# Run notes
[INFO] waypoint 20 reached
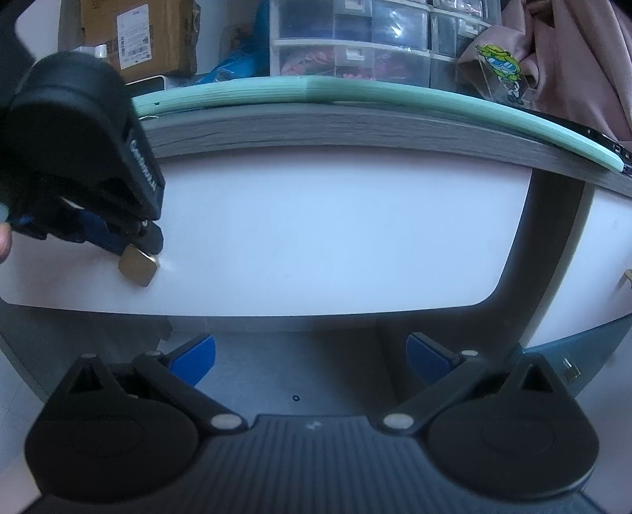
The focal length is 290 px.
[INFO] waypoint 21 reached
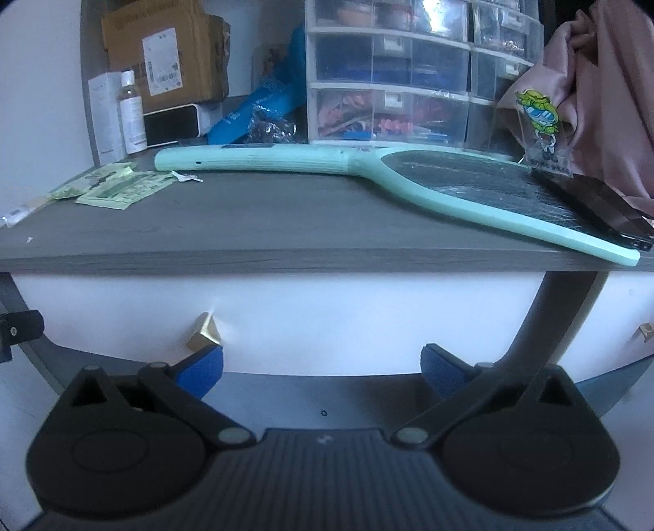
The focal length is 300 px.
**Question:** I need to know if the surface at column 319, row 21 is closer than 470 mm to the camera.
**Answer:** Yep

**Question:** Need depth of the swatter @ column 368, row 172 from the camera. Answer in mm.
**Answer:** 240 mm

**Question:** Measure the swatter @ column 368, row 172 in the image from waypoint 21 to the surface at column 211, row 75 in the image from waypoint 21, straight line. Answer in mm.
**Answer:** 391 mm

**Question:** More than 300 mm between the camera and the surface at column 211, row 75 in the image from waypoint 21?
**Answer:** Yep

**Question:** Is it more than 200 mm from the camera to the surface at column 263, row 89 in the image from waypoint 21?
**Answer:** Yep

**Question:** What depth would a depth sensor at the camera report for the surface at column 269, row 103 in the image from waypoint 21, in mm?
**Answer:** 404 mm

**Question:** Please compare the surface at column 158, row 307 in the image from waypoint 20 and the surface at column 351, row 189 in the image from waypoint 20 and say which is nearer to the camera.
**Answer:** The surface at column 351, row 189 in the image from waypoint 20

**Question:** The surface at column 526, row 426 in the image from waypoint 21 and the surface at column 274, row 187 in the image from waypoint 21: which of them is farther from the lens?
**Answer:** The surface at column 274, row 187 in the image from waypoint 21

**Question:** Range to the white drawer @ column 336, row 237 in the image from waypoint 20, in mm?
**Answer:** 167 mm

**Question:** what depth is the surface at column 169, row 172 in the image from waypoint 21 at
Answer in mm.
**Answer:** 299 mm

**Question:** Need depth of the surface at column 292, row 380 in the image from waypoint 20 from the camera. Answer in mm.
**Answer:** 759 mm

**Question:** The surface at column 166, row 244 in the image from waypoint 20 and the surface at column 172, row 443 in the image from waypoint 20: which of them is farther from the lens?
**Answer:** The surface at column 166, row 244 in the image from waypoint 20

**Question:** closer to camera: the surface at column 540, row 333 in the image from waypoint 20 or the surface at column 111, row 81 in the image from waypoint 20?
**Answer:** The surface at column 111, row 81 in the image from waypoint 20

